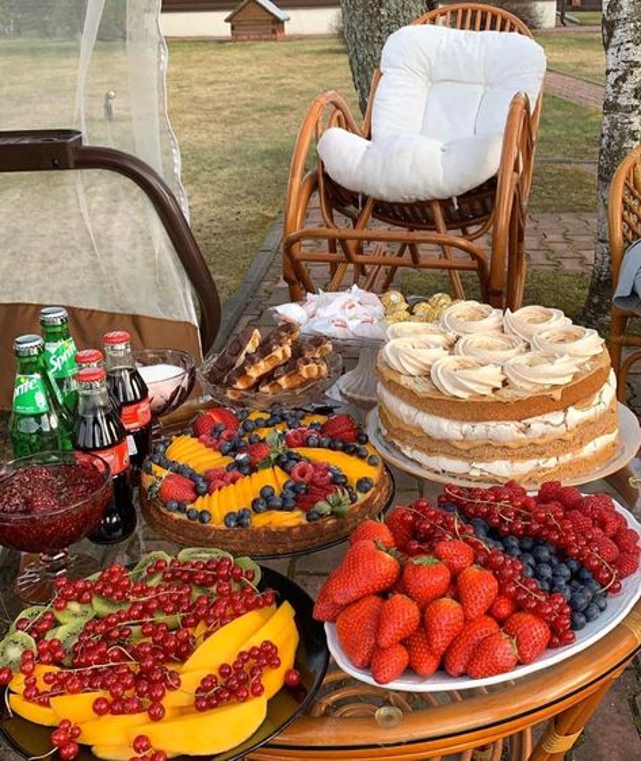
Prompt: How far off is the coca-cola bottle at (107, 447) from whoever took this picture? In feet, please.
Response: 4.6 feet

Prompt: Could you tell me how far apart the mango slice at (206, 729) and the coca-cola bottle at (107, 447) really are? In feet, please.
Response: 1.4 feet

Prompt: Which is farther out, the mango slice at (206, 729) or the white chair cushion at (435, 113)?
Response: the white chair cushion

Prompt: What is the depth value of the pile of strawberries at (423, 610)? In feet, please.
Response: 3.8 feet

